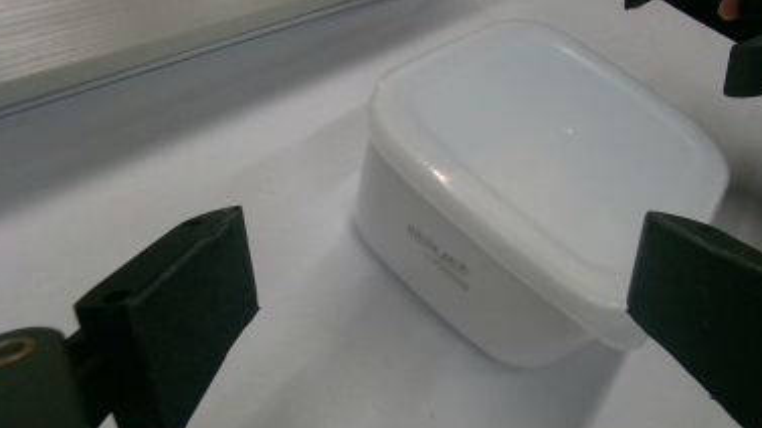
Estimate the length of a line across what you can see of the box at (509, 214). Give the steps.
Real span ≈ 12.9 cm
Endpoints: (443, 318), (607, 63)
Span in pixels = √((607 − 443)² + (318 − 63)²) = 303 px
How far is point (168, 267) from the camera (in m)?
0.070
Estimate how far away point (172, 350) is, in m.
0.069
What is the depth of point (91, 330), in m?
0.062
